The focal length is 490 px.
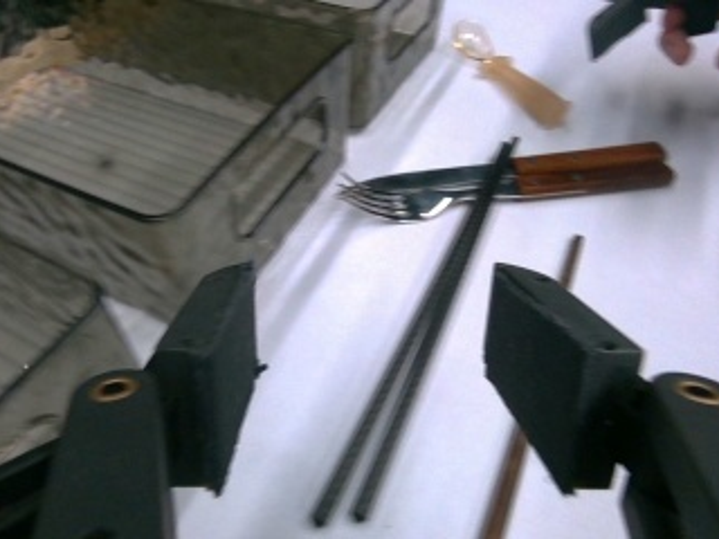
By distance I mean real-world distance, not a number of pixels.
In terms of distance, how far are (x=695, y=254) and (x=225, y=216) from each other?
24.4 cm

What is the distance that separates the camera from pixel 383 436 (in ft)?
0.635

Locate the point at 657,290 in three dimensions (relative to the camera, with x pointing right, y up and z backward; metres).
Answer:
(0.148, -0.011, -0.251)

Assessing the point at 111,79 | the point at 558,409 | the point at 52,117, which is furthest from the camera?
the point at 111,79

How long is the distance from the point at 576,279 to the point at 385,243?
0.322ft

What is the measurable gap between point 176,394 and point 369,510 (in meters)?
0.129

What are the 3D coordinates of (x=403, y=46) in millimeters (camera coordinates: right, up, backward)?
(29, 148, -325)

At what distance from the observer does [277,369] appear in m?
0.210

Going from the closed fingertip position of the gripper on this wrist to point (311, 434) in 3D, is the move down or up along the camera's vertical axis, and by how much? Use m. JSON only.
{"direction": "down", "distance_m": 0.058}

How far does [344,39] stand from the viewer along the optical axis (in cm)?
23.8

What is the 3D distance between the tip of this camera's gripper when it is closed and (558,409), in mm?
48

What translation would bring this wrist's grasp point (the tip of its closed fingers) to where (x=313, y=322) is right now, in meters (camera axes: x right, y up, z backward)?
(-0.024, -0.017, -0.113)

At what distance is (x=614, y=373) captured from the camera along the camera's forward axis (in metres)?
0.071

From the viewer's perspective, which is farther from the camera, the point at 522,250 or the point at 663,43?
the point at 663,43

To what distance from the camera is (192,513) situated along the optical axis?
17.2 centimetres

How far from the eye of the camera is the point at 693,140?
33.4 cm

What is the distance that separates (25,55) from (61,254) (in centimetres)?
21.8

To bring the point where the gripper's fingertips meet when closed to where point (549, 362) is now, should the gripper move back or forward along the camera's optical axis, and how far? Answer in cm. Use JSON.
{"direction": "back", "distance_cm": 3.4}

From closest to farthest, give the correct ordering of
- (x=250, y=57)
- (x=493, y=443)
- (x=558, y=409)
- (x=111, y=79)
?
(x=558, y=409)
(x=493, y=443)
(x=250, y=57)
(x=111, y=79)

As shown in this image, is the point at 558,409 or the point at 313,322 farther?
the point at 313,322

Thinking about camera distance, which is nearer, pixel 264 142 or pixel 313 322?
pixel 264 142

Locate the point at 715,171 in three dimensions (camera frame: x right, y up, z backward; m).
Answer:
(0.220, 0.060, -0.313)

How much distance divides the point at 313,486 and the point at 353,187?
0.164 m

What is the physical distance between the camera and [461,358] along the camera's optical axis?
0.220m

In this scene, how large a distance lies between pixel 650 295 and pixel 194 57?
297 millimetres

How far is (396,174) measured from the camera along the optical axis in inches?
11.44

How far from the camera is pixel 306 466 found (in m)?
0.186
